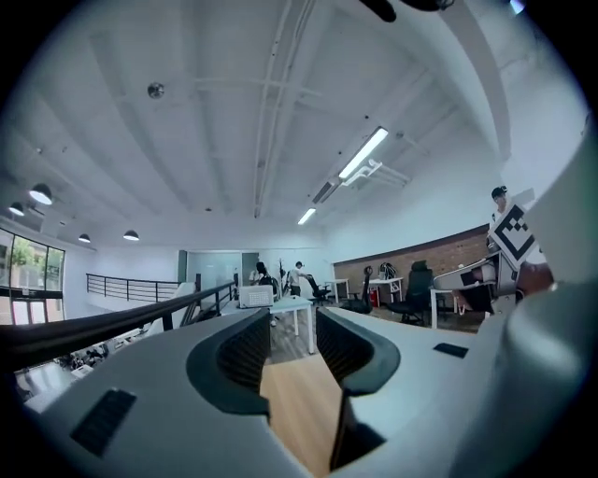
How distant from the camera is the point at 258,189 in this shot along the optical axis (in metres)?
3.590

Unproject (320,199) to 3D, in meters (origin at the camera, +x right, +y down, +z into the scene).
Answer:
(0.555, -0.925, 3.099)

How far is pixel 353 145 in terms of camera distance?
215.9 cm

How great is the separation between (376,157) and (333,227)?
10.458 ft

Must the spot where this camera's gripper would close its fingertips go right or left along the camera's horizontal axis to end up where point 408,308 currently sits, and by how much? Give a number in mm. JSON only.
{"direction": "right", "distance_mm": 1615}

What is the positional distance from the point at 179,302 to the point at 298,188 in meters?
3.571

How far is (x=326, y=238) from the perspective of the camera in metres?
5.776

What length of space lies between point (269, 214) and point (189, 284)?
3607mm

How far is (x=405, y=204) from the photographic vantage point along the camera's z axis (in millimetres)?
2504

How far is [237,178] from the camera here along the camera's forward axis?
125.34 inches

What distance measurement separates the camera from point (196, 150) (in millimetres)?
2163

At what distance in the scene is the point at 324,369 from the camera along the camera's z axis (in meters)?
0.455

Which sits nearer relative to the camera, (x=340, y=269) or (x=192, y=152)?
(x=192, y=152)

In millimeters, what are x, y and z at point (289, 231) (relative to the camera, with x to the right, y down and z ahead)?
(-250, -307, 5449)

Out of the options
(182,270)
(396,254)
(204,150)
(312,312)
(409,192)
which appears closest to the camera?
(204,150)

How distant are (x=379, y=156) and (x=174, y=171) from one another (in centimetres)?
449.9

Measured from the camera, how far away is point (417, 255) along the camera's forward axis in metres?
2.375

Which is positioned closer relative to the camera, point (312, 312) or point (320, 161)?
point (320, 161)

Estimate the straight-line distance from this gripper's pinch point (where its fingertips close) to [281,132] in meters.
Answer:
2.540

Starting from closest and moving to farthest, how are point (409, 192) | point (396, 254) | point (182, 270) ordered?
point (409, 192) → point (396, 254) → point (182, 270)

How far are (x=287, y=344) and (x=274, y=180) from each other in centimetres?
347.1

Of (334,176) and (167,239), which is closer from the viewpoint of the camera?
(334,176)

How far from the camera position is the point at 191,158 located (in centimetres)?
229.7

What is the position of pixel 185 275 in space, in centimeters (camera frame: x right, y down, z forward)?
(-449.2, 147.5, 479.8)

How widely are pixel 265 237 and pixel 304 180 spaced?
8.653ft

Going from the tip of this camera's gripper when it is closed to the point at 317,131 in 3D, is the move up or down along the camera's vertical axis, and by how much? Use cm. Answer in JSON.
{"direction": "up", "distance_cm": 190.3}

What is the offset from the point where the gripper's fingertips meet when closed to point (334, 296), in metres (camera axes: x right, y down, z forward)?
(1.437, 2.080, 4.868)
